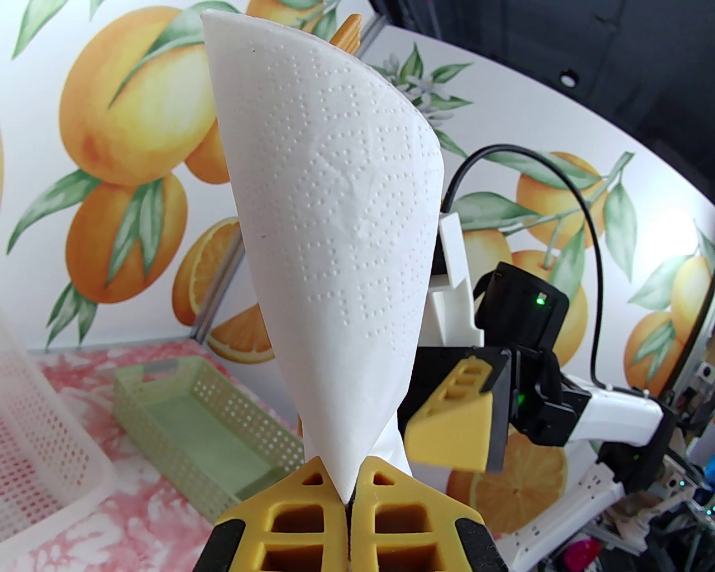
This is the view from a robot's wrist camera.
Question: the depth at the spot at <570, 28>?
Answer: 206.2 cm.

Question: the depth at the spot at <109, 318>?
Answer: 62.2 cm.

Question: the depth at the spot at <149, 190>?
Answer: 56.6 cm.

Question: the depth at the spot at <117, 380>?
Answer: 44.5 cm.

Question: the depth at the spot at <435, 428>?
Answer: 13.6 cm.

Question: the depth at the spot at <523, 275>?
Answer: 25.3 cm.

